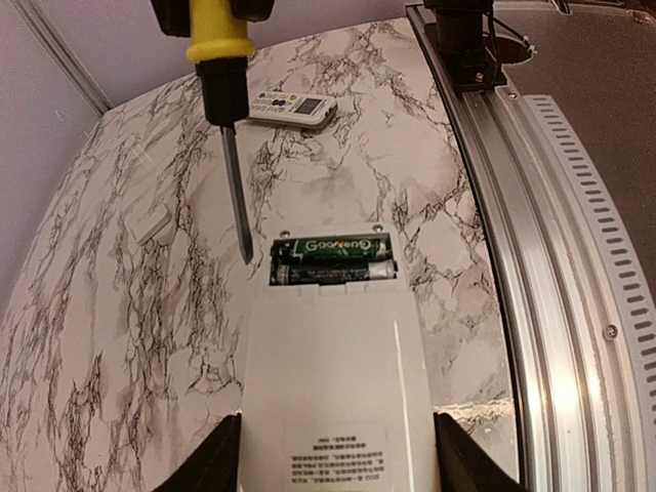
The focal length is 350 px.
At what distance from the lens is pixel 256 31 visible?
1.829 ft

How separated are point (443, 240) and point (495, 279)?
53 mm

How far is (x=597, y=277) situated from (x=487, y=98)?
0.234 meters

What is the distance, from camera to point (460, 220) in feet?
0.909

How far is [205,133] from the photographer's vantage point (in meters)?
0.448

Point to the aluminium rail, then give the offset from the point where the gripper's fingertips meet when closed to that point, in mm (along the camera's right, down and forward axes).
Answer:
(533,257), offset (156, -50, 150)

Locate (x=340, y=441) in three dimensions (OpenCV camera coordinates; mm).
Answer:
(2, 49, 82)

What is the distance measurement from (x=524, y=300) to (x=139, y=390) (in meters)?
0.337

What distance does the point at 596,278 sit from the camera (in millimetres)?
218

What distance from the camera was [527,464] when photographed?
0.567 ft

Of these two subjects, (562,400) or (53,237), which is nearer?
(562,400)

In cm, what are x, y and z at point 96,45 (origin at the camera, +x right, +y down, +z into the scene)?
(-52.5, -45.9, 54.6)

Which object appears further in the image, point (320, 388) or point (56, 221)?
point (56, 221)

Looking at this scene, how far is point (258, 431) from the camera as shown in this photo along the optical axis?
0.279ft

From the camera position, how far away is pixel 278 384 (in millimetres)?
93

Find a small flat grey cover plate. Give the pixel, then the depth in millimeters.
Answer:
(155,223), 374 millimeters

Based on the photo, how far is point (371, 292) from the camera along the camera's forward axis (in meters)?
0.112

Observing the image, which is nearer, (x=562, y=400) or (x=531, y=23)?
(x=562, y=400)

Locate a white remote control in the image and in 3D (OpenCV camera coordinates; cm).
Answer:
[334,379], at (0.0, 3.5, 9.3)

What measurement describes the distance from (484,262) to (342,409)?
0.204 meters
